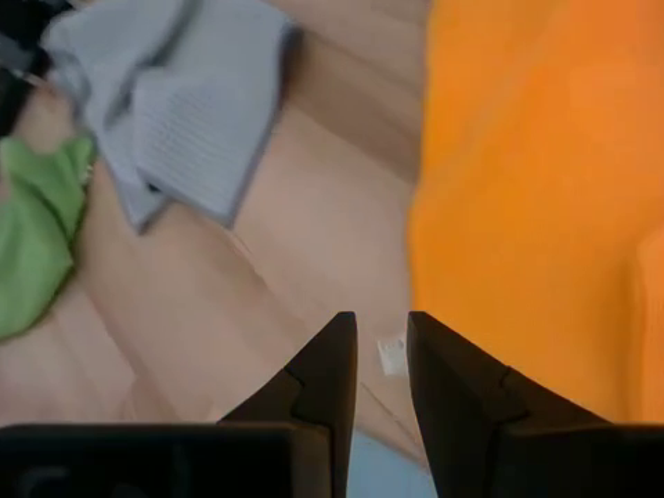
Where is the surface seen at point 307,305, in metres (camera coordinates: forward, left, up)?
(0.293, 0.016, -0.037)

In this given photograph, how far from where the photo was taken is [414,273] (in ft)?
0.835

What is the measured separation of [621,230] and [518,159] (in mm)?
61

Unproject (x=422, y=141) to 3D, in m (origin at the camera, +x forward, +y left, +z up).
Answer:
(0.272, -0.056, 0.066)

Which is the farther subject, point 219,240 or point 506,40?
point 219,240

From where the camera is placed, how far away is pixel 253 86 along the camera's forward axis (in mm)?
345

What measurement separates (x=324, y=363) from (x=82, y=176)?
0.466m

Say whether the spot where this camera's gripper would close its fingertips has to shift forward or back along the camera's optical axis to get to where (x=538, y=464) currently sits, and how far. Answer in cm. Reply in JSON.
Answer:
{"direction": "back", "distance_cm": 5.7}

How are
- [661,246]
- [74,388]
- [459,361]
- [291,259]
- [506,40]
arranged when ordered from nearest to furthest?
[459,361] → [661,246] → [506,40] → [291,259] → [74,388]

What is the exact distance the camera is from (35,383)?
44.4 centimetres

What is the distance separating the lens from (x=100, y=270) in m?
0.421

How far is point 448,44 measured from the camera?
271 mm

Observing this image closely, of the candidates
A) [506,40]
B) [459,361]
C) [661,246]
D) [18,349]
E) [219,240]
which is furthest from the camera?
[18,349]

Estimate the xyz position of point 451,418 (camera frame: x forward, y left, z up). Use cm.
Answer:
(7.8, -2.1, -3.0)

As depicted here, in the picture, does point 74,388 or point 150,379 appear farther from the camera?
point 74,388

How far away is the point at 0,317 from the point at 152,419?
24.8 cm

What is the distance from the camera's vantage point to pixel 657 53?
211mm

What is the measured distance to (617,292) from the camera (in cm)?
20.1

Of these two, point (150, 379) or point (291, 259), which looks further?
point (150, 379)

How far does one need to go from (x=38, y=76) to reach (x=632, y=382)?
2.171 ft

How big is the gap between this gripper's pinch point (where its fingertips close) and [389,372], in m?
0.157

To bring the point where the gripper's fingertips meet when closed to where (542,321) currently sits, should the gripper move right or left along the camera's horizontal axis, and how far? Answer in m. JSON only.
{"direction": "right", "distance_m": 0.091}

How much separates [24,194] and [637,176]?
496 mm

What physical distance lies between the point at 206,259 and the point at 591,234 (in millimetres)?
264

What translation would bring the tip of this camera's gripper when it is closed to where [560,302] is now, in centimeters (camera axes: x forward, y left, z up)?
(10.5, -9.8, -0.6)

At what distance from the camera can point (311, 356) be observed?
0.079 m

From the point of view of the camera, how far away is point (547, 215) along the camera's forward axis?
22.3 cm
